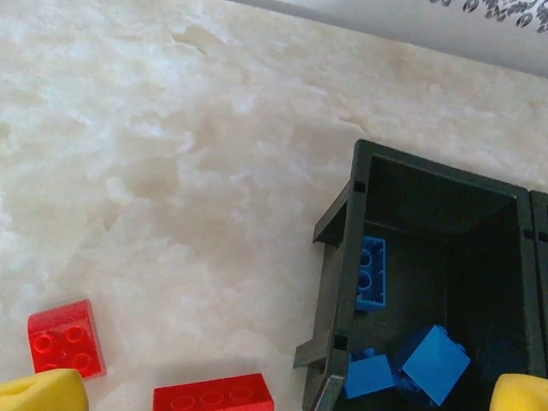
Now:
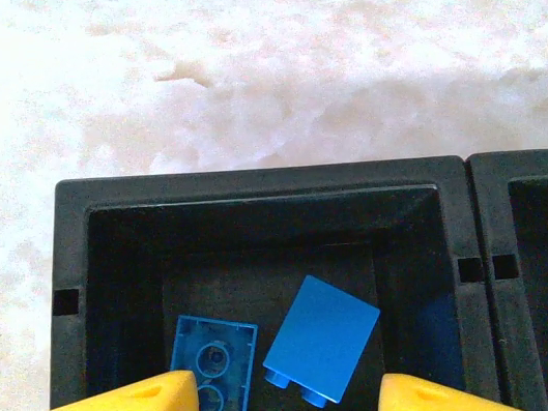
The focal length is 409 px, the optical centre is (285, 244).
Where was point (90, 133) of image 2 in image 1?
[299, 134]
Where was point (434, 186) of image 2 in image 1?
[514, 196]
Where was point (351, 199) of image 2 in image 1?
[478, 192]
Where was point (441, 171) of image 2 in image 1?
[519, 192]
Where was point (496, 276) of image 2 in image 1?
[539, 240]
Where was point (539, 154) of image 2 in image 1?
out of view
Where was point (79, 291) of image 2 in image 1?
[366, 185]
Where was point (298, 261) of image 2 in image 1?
[406, 240]
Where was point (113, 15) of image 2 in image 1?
[322, 79]
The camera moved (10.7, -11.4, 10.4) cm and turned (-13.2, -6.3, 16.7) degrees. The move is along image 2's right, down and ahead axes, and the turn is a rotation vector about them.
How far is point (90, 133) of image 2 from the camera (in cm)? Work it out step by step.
In image 1: (299, 134)
Lens distortion: small
Without the rotation = (299, 134) rotated by (13.2, 6.3, -16.7) degrees = (297, 18)
Disparity in x = 297 - 90 = 207 px
Pixels from centre = 297 - 285 = 12 px
Depth = (focal length × move right - pixels from centre × move ahead) / disparity = (409 × 10.7 - 12 × 10.4) / 207 = (4376.3 - 124.8) / 207 = 4251.5 / 207 = 20.5 cm
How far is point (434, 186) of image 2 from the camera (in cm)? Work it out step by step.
In image 1: (514, 196)
Lens distortion: small
Without the rotation = (514, 196) rotated by (13.2, 6.3, -16.7) degrees = (556, 7)
Disparity in y = 7 - 186 = -179 px
Pixels from centre = 7 - 244 = -237 px
Depth = (focal length × move down - pixels from centre × move ahead) / disparity = (409 × (-11.4) - (-237) × 10.4) / (-179) = (-4662.6 - (-2464.8)) / (-179) = -2197.8 / (-179) = 12.3 cm
